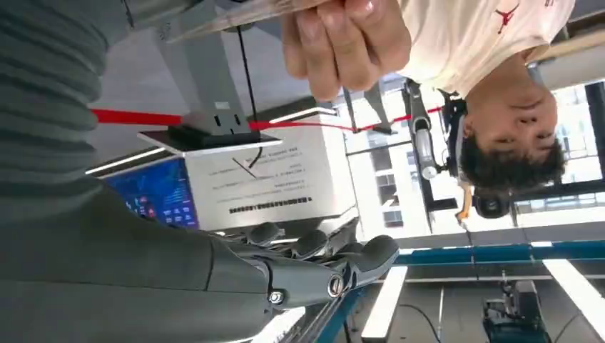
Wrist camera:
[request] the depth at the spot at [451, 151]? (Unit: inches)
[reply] 69.6 in
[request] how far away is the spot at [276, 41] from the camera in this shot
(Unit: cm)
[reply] 288.6 cm
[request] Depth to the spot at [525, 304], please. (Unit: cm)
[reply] 166.8 cm
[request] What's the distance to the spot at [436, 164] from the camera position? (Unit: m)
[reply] 1.833 m
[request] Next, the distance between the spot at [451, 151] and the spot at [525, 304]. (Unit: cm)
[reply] 92.0 cm
